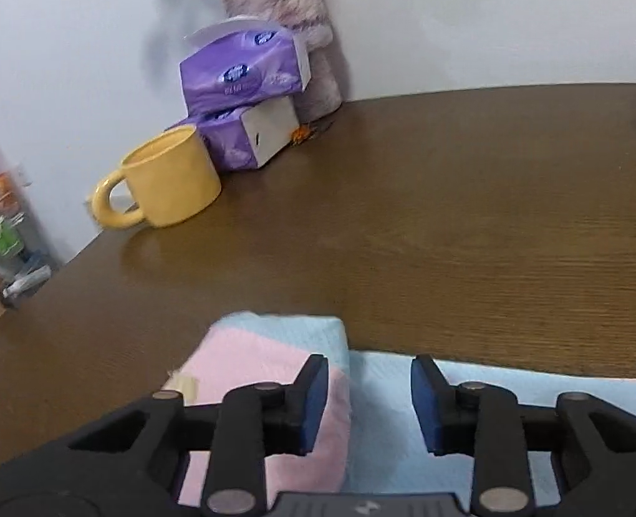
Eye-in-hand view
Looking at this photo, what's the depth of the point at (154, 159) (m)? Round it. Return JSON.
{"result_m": 0.44}

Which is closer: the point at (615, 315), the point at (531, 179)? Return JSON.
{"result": "point at (615, 315)"}

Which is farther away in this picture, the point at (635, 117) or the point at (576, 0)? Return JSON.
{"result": "point at (576, 0)"}

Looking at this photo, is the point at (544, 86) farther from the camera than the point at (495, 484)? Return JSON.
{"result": true}

